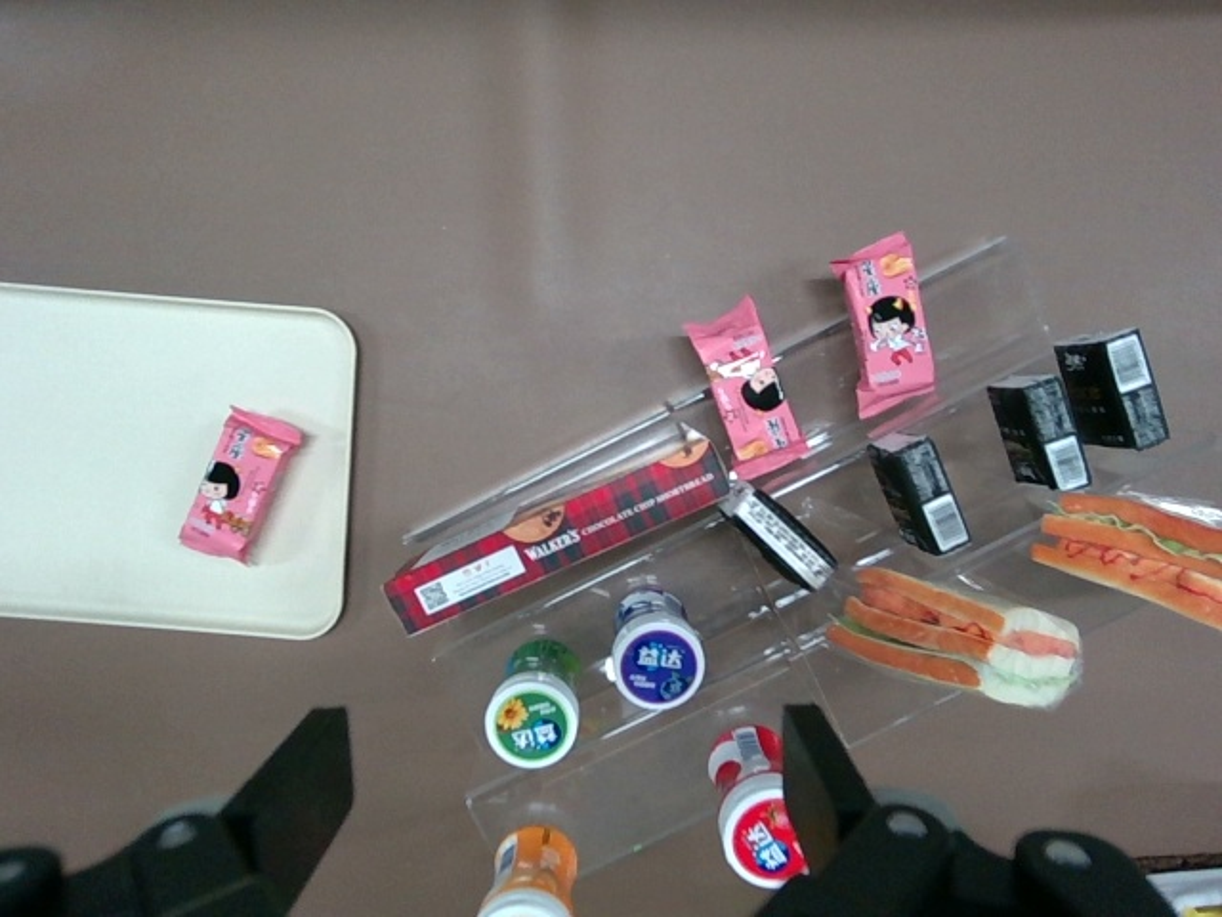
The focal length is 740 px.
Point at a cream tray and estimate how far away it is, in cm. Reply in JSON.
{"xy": [98, 461], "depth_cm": 58.9}
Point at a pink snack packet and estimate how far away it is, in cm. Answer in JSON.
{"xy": [241, 484], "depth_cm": 55.7}
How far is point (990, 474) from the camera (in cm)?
58.6
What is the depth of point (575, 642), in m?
0.563
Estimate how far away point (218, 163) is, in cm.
57.2
